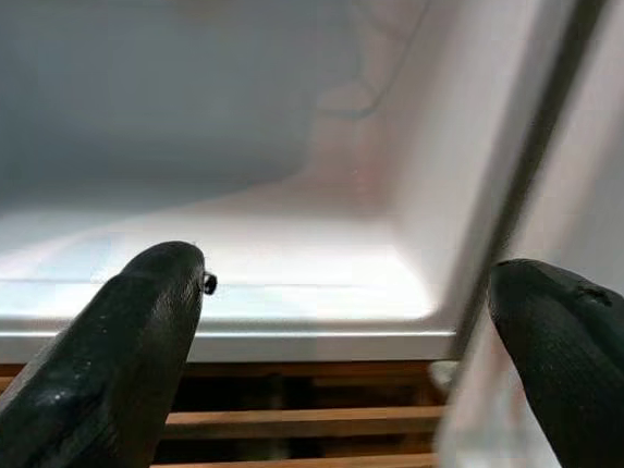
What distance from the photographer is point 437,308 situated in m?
0.249

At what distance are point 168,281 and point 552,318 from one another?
0.068 metres

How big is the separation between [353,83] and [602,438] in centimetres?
32.6

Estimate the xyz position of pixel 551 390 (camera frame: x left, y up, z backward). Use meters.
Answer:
(-0.043, -0.028, -0.078)

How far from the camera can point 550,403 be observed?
3.08 inches

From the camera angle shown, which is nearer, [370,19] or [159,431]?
[159,431]

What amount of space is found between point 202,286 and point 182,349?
0.019m

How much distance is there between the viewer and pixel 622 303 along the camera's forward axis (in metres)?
0.071

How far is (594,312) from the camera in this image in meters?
0.069

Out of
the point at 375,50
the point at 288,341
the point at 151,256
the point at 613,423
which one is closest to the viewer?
the point at 613,423

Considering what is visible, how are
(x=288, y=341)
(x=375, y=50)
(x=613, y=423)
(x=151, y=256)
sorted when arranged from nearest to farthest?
(x=613, y=423) < (x=151, y=256) < (x=288, y=341) < (x=375, y=50)

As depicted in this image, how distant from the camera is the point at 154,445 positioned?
0.242 feet

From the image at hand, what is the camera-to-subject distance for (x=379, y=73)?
1.139 feet

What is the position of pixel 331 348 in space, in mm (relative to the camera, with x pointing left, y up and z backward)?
(-11, -65, -249)

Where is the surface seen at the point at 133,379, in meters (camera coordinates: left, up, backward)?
(0.025, -0.020, -0.062)

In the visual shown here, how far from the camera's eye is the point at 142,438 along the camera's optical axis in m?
0.068

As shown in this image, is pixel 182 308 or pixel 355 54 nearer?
pixel 182 308

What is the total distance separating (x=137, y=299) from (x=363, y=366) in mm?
215

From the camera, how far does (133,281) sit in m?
0.075

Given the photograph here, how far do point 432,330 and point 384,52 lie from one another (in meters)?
0.213

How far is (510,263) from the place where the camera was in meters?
0.095

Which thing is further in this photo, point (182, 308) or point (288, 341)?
point (288, 341)
